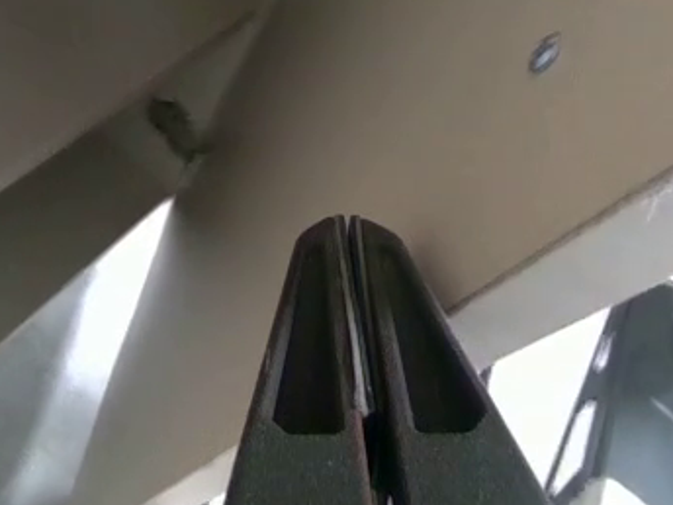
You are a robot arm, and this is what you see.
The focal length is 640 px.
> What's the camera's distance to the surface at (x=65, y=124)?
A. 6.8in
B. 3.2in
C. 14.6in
C. 14.6in
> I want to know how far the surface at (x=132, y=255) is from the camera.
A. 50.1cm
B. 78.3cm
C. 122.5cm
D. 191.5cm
B. 78.3cm
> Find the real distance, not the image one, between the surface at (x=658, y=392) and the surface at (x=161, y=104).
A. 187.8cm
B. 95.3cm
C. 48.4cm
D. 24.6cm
C. 48.4cm
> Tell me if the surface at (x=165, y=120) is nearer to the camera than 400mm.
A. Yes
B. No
B. No
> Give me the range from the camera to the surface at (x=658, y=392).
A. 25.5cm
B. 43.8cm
B. 43.8cm
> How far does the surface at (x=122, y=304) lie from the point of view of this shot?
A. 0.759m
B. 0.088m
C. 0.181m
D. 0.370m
A. 0.759m
